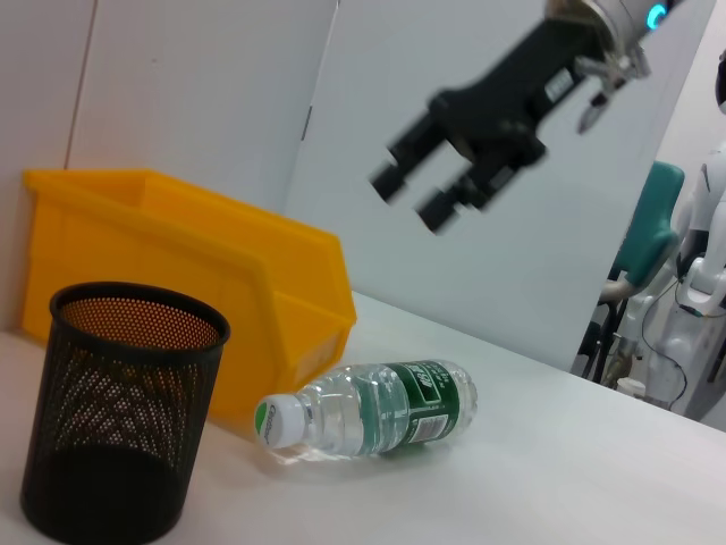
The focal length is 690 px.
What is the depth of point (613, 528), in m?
0.481
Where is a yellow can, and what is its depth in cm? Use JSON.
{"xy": [193, 261], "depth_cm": 44.1}
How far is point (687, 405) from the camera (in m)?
1.863
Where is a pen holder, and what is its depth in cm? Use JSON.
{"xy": [120, 420], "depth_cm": 31.1}
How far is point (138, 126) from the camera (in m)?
0.563
